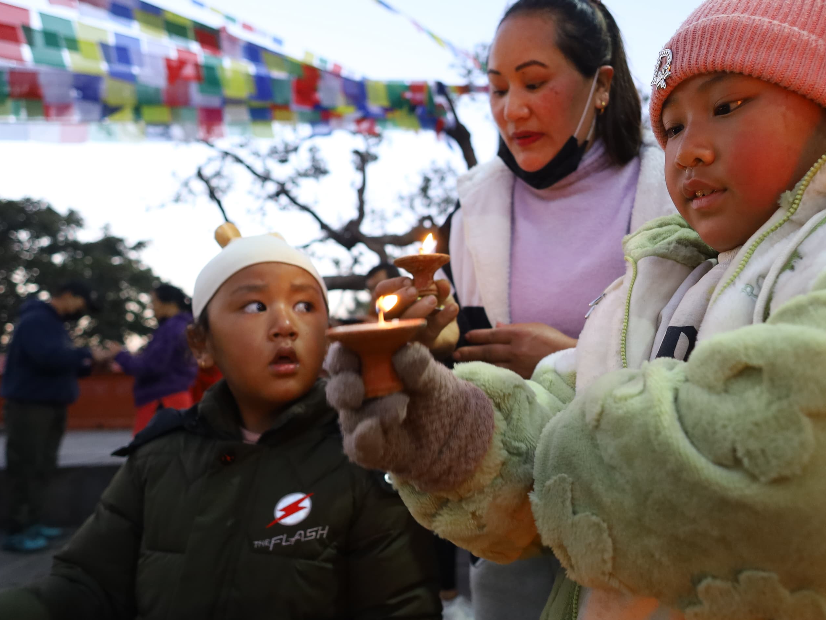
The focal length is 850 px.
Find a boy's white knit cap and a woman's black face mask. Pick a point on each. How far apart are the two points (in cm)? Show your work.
Boy's white knit cap: at (244, 259), depth: about 118.6 cm
Woman's black face mask: at (556, 162), depth: about 107.4 cm
Difference across the image: about 44.2 cm
Depth difference = 118.6 - 107.4 = 11.2 cm
Total distance = sqrt(difference across the image^2 + depth difference^2) = sqrt(44.2^2 + 11.2^2) = 45.6 cm
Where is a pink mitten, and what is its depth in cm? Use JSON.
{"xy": [412, 420], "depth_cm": 62.9}
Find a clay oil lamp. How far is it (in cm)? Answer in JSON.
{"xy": [378, 347], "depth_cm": 56.0}
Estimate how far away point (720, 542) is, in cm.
53.2
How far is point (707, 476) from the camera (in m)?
0.52
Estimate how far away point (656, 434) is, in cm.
54.5
